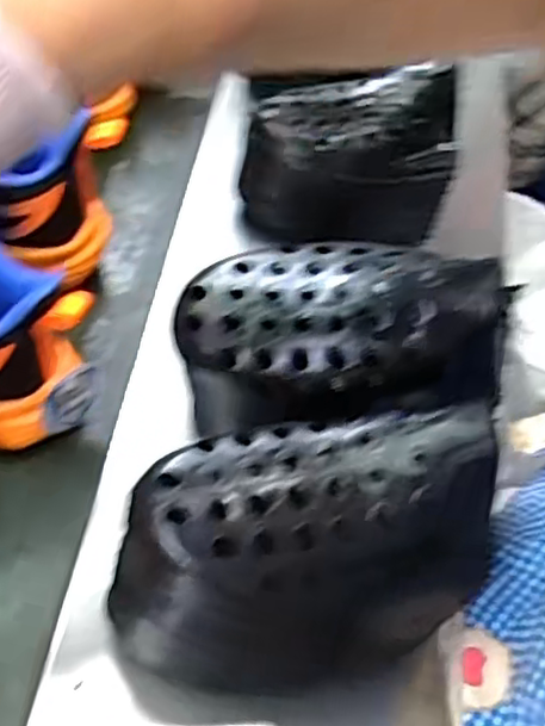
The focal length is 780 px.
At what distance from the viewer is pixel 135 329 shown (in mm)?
556

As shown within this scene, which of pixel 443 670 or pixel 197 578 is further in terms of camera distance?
pixel 443 670

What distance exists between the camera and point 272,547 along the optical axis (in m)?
0.30

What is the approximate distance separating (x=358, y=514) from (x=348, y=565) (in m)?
0.02

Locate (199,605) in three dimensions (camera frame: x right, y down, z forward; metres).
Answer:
(-0.029, 0.099, 0.306)

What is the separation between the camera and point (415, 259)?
37.2 centimetres

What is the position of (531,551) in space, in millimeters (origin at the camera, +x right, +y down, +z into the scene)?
(124, 95, 399)

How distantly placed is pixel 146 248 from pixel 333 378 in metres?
0.30

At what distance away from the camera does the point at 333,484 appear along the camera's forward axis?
0.32 metres

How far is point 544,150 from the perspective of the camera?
1.27 meters

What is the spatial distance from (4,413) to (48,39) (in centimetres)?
26.6

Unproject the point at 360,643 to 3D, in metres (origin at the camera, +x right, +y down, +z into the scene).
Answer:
(0.041, 0.130, 0.357)

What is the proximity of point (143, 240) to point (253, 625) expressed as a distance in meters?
0.38

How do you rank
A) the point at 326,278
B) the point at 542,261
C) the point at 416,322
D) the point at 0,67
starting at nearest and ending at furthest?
the point at 0,67, the point at 416,322, the point at 326,278, the point at 542,261

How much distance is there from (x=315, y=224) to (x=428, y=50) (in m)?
0.28

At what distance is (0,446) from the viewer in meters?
0.45

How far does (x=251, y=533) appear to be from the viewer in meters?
0.30

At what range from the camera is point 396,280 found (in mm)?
352

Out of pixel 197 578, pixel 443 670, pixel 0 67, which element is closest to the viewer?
pixel 0 67

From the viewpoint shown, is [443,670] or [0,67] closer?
[0,67]

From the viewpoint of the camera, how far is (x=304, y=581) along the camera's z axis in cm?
30.8

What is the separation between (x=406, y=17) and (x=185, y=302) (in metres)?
0.14

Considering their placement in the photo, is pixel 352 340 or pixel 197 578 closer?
pixel 197 578
